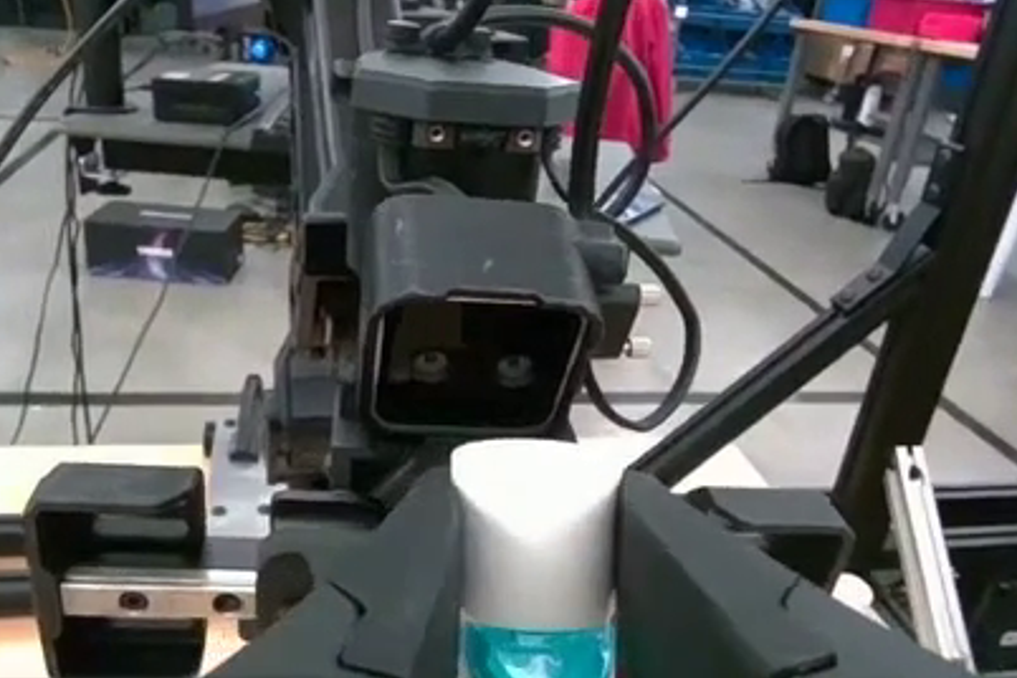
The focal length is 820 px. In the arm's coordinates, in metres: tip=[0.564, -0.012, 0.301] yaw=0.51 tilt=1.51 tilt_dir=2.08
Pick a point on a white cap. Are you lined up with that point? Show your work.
White cap: pixel (537, 537)
Spot straight below the gripper: (527, 505)
Gap right in the image ≈ -0.001 m
Gap up in the image ≈ -0.016 m
Image right, in the arm's axes = (cos(yaw), sin(yaw)) = (cos(0.51), sin(0.51)) = (0.873, 0.488)
Image up, in the arm's axes = (-sin(yaw), cos(yaw)) = (-0.488, 0.873)
Move = gap right × image right + gap up × image up = -0.001 × (0.873, 0.488) + (-0.016) × (-0.488, 0.873) = (0.007, -0.014) m
New position = tip + move = (0.564, -0.012) + (0.007, -0.014) = (0.571, -0.026) m
Distance to move = √(0.007² + (-0.014)²) = 0.016 m
Lined up (within 0.02 m)? 0.016 < 0.02, so yes
